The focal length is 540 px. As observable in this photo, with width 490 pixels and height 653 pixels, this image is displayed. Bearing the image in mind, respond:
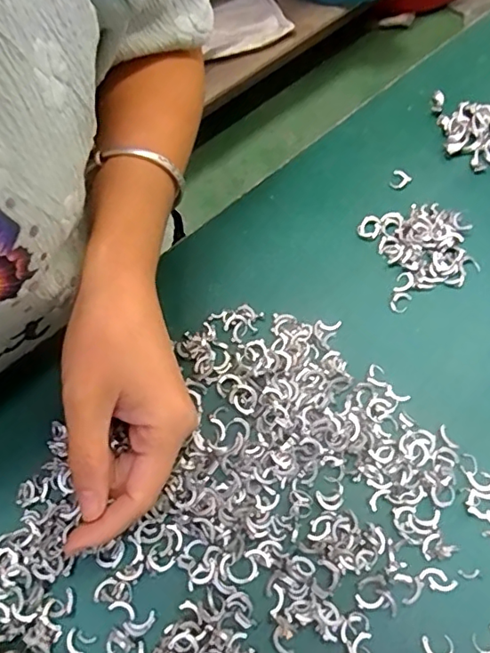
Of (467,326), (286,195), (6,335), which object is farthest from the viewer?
(286,195)

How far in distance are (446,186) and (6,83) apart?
0.933 feet

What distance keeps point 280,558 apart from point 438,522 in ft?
0.281

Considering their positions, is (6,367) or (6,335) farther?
(6,367)

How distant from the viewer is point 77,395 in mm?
236

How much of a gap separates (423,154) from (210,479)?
0.868 ft

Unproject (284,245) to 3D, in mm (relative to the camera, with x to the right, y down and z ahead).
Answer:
(26, -54, 356)

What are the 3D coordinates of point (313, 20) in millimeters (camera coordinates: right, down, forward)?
(149, -663, 1158)

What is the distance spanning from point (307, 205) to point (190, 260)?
3.48 inches

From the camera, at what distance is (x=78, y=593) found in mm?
280

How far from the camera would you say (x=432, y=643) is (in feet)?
0.862

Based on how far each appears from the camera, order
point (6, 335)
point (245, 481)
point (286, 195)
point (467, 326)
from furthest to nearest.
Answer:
1. point (286, 195)
2. point (467, 326)
3. point (245, 481)
4. point (6, 335)

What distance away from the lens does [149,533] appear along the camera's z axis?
0.288 meters

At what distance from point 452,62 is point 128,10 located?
0.273 meters

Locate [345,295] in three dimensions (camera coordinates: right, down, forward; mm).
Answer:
(64, -19, 337)

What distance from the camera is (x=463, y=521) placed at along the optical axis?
0.282 metres

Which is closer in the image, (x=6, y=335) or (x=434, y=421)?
(x=6, y=335)

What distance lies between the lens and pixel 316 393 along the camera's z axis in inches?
12.18

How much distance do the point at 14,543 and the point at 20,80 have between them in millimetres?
230

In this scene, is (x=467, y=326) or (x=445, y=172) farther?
(x=445, y=172)

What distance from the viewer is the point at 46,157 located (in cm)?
21.0

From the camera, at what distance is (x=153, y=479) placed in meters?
0.239

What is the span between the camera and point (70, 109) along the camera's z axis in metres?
0.222
